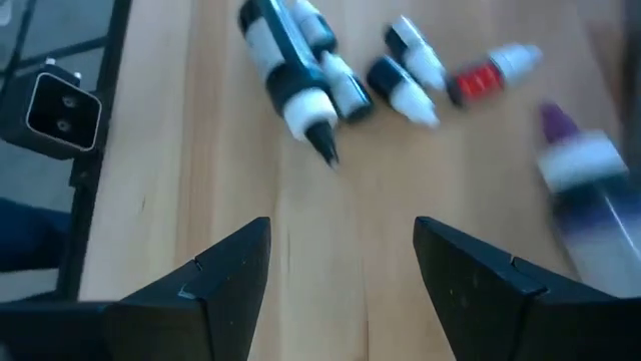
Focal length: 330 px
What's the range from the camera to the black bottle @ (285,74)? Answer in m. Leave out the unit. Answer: 0.180
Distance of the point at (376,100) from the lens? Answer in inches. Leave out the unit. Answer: 7.8
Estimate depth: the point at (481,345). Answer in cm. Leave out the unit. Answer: 7.7
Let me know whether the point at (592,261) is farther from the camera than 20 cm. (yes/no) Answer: No.
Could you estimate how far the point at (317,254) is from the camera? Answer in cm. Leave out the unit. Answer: 17.9
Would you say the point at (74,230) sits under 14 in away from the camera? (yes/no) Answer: Yes.
